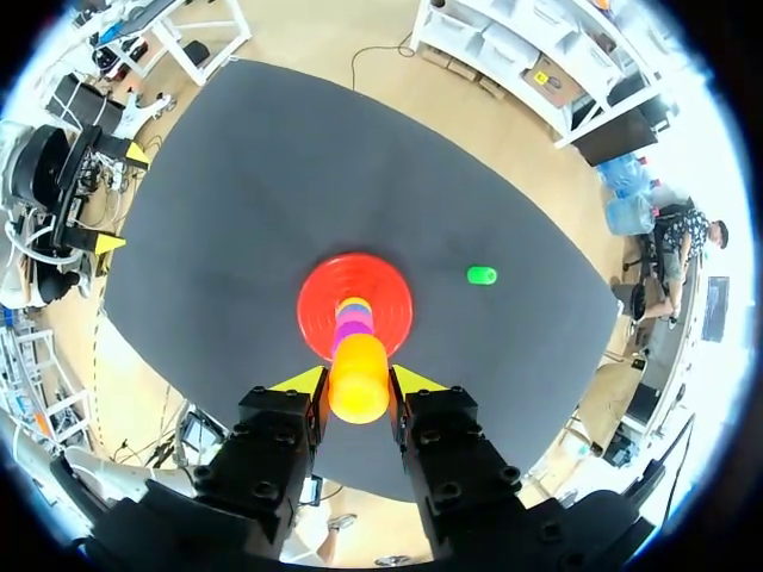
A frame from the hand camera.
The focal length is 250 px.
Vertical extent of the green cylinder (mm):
53
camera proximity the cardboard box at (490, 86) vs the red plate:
red plate
